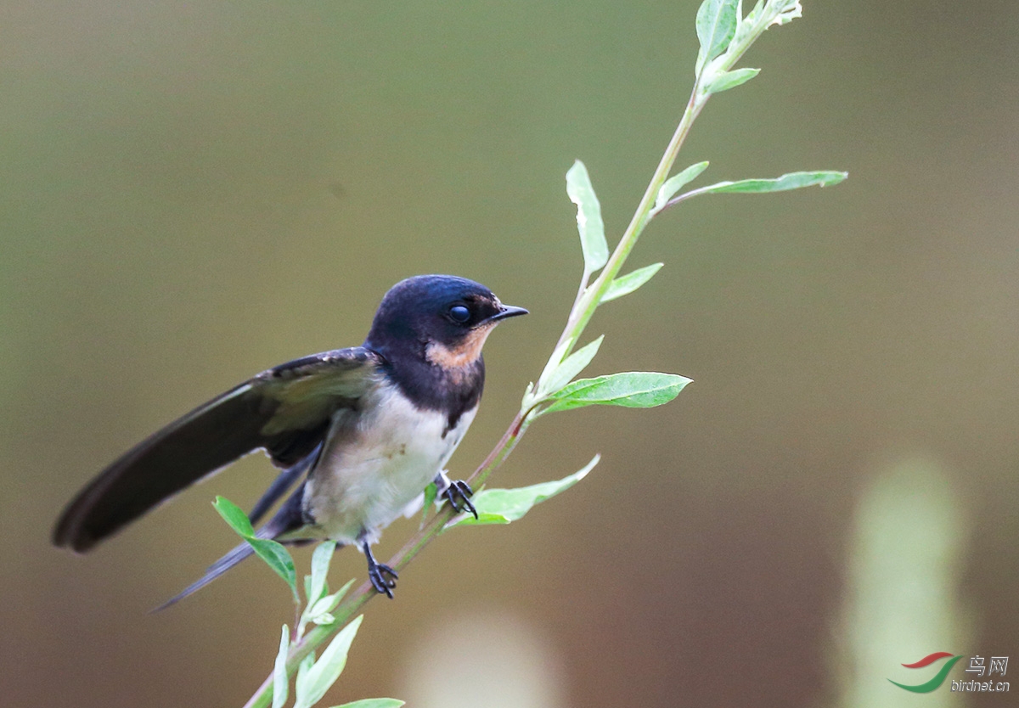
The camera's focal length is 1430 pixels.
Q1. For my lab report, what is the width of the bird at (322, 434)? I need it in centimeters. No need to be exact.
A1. 6 cm

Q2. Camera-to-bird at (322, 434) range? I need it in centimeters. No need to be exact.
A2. 35 cm

